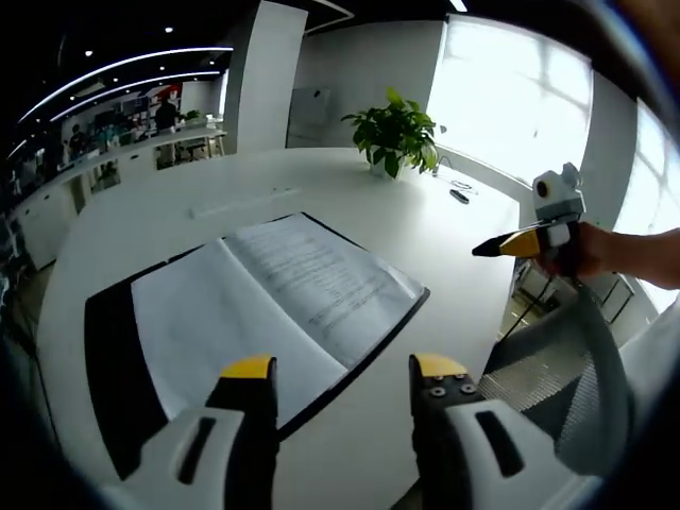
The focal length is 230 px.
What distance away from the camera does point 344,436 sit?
0.508 feet

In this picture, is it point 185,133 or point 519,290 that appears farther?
point 185,133

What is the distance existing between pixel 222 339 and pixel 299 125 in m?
3.85

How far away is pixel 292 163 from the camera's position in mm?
844

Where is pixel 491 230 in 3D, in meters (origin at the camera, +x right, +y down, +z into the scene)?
(0.500, -0.085, 0.633)

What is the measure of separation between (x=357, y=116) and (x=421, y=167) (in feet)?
1.13

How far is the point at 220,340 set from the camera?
0.21 metres

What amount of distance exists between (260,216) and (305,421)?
39.7cm

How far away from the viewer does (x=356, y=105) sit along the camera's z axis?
2532 mm

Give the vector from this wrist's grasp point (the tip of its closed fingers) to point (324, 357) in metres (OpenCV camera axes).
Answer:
(-0.023, 0.047, 0.098)

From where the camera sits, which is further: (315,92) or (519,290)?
(315,92)

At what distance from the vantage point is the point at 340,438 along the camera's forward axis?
152 mm

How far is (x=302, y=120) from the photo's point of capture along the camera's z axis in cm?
300.4

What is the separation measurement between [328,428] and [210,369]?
13.0 centimetres

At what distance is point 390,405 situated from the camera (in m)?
0.19

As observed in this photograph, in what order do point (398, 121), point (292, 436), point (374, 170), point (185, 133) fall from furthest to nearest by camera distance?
point (185, 133)
point (374, 170)
point (398, 121)
point (292, 436)

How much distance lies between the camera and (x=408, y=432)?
0.524ft

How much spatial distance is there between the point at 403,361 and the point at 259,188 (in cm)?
55.1

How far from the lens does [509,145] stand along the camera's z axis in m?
1.59

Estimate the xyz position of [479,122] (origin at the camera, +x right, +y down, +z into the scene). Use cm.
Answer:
(142.8, -138.7, 171.4)

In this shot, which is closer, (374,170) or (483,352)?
(483,352)

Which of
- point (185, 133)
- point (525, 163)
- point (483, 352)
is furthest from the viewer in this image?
point (185, 133)

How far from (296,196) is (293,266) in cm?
30.2

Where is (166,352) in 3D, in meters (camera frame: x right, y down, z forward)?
(-0.198, 0.109, 0.174)

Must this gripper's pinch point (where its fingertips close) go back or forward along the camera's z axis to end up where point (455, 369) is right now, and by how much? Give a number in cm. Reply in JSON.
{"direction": "back", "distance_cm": 3.1}

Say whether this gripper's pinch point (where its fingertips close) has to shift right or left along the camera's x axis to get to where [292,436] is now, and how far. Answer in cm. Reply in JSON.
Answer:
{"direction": "left", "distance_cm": 4.8}

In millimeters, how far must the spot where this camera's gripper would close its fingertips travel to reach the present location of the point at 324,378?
103
